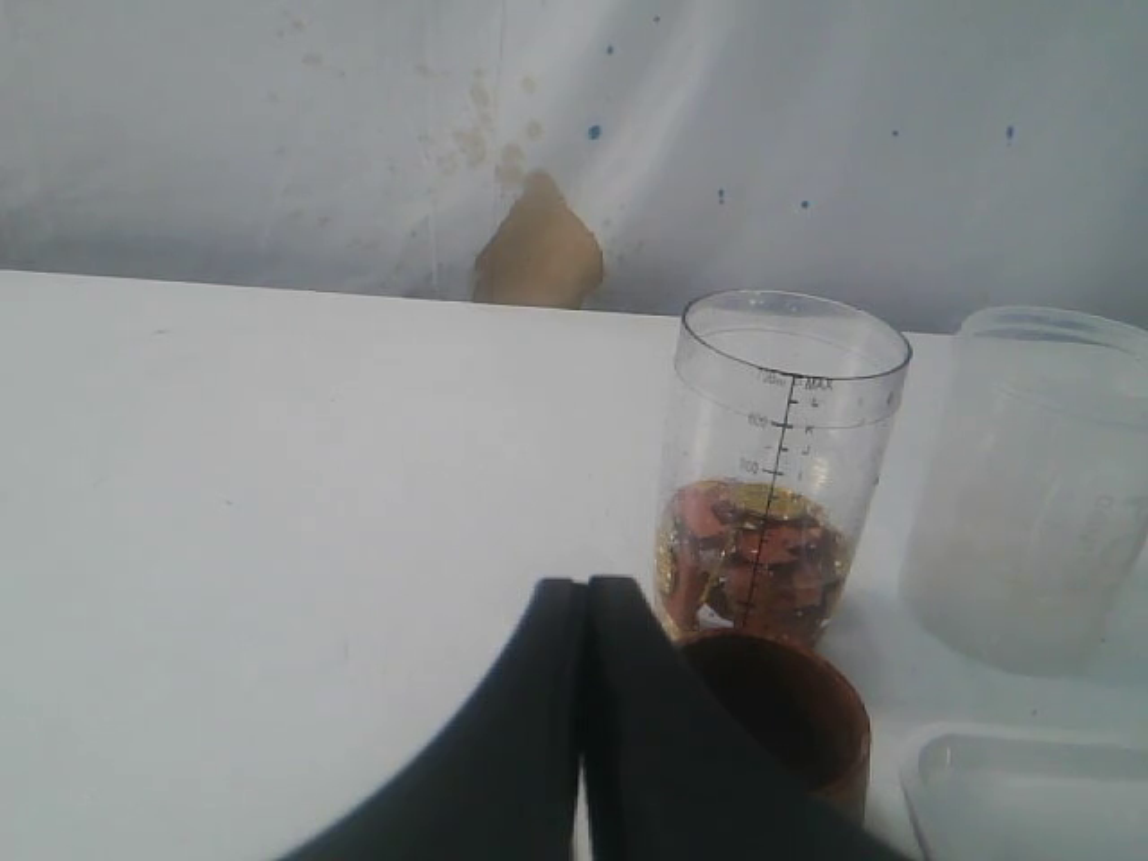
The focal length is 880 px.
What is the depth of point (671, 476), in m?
0.36
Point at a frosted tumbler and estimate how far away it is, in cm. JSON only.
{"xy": [1041, 487], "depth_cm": 35.9}
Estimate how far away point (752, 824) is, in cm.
6.4
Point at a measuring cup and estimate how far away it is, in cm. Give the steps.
Location: (775, 467)
Endpoints: (665, 456), (876, 484)
Size in pixels = √((876 − 665)² + (484 − 456)²) = 213 px
Real size ≈ 8.1 cm
Depth = focal length × real size ÷ size in pixels = 880 × 8.1 ÷ 213 = 33.5 cm
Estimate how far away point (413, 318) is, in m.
0.71
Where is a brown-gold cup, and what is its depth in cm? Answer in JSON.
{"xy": [808, 709], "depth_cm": 28.6}
